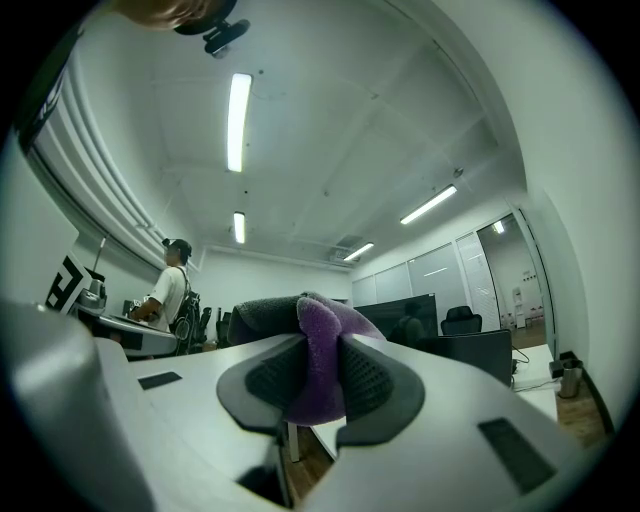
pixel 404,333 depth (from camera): 69cm.
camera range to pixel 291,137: 198cm.
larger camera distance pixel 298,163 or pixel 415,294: Pixel 415,294.
